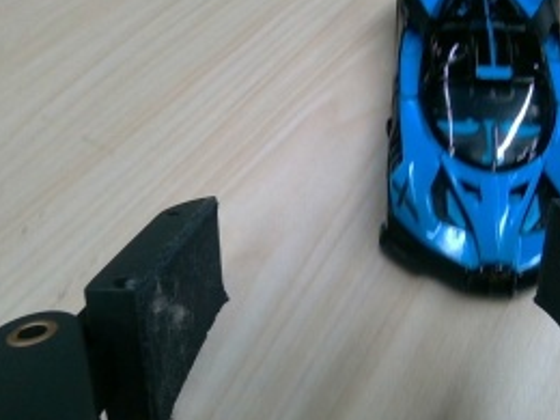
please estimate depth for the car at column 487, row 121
Around 14.5 cm.
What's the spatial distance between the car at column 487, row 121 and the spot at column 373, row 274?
Straight line: 6.3 cm.
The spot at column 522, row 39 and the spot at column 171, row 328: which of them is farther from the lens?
The spot at column 522, row 39 is more distant.
